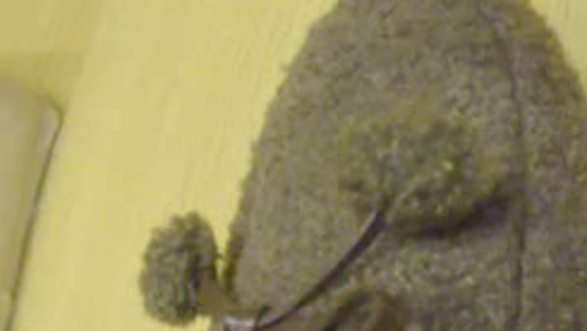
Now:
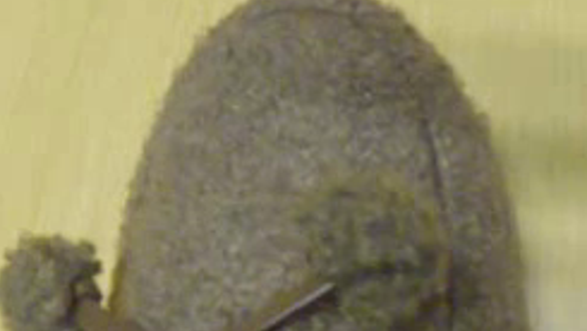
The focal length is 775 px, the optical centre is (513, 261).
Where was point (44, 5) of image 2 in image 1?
out of view
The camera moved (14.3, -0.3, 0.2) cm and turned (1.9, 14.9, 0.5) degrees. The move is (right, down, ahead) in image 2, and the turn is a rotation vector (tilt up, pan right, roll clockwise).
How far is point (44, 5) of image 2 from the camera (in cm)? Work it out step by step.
Same point in image 1: out of view, so can't triangulate
Depth by eye ≈ 21.6 cm
